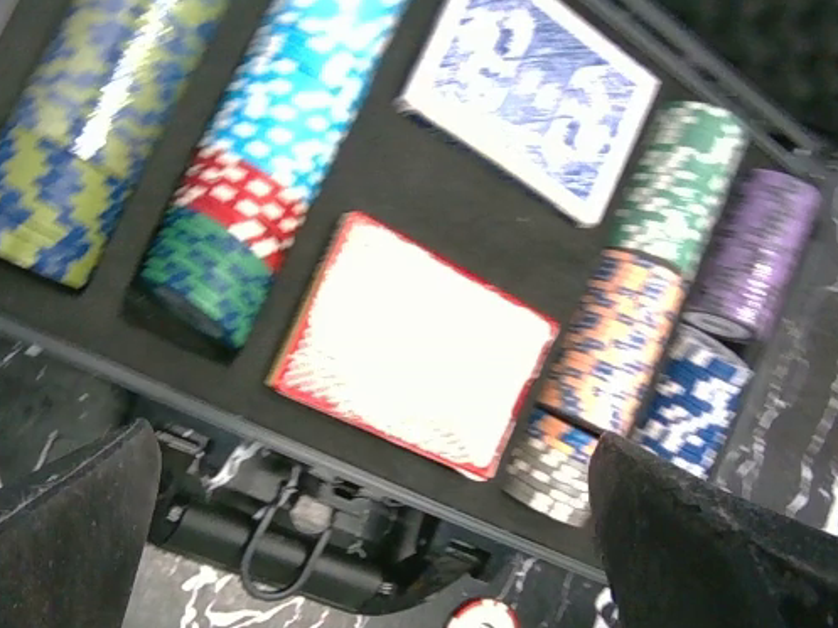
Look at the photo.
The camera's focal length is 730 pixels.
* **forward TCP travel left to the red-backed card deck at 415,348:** 8.4 centimeters
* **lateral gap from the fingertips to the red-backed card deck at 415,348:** 1.5 centimeters right
